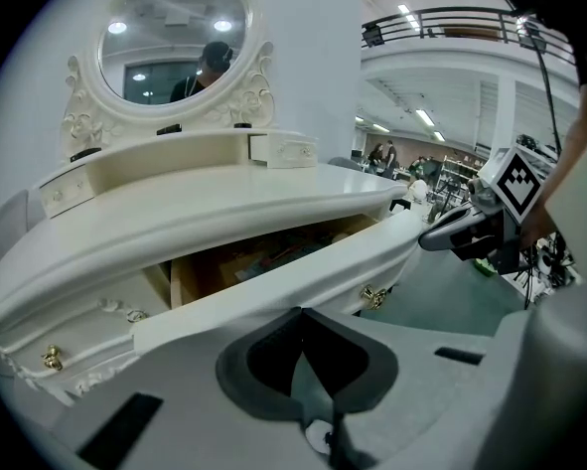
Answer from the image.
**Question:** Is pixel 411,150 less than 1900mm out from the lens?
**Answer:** No

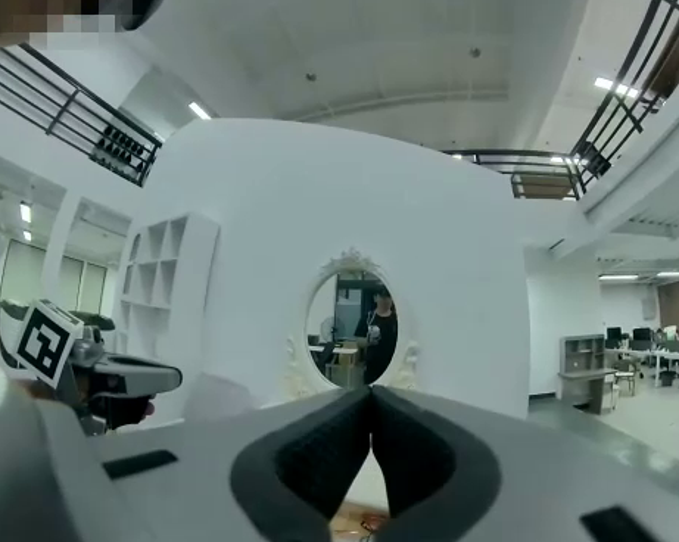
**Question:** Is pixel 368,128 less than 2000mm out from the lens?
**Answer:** No

